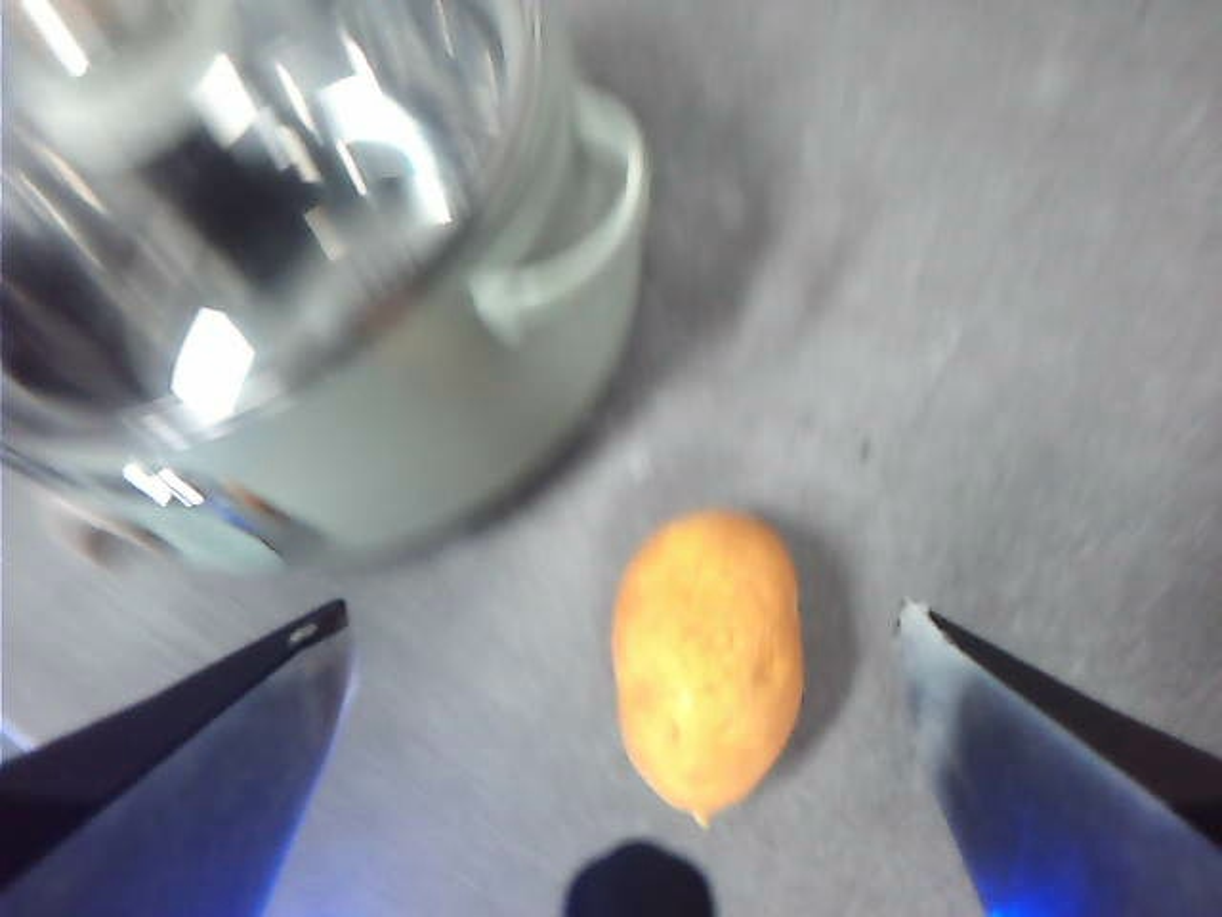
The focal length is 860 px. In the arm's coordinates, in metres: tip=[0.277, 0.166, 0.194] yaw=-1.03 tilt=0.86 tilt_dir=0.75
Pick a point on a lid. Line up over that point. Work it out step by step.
Lid: pixel (222, 258)
Going straight down, the gripper lands at: (722, 744)
Error right in the image ≈ -0.216 m
Error up in the image ≈ 0.213 m
Image right, in the arm's axes = (cos(yaw), sin(yaw)) = (cos(-1.03), sin(-1.03)) = (0.515, -0.857)
Image up, in the arm's axes = (-sin(yaw), cos(yaw)) = (0.857, 0.515)
Move = error right × image right + error up × image up = -0.216 × (0.515, -0.857) + 0.213 × (0.857, 0.515) = (0.071, 0.295) m
Goal = tip + move = (0.277, 0.166) + (0.071, 0.295) = (0.348, 0.461) m
Length of the move = √(0.071² + 0.295²) = 0.303 m
Lined up before the move (within 0.02 m)? 0.303 ≥ 0.02, so no
